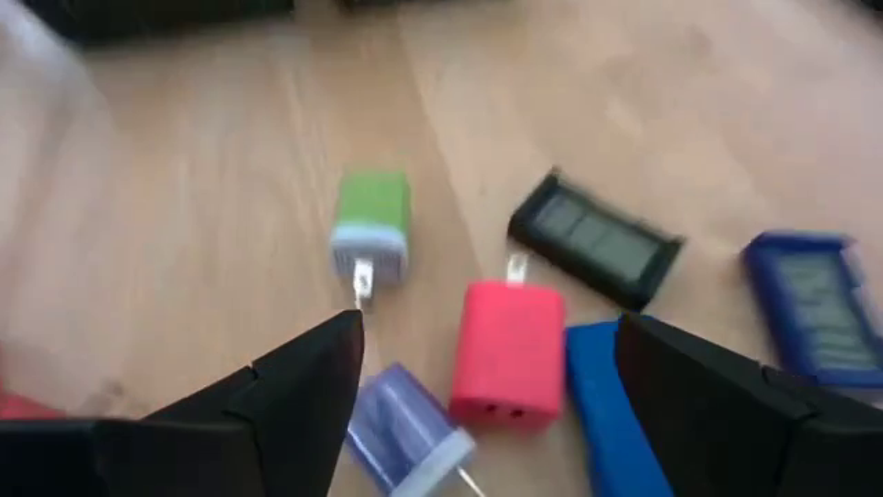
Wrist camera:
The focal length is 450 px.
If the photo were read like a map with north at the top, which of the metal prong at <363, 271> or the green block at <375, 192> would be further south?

The metal prong.

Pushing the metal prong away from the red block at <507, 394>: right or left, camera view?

Left.

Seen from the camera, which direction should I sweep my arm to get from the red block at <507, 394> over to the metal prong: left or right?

Left.

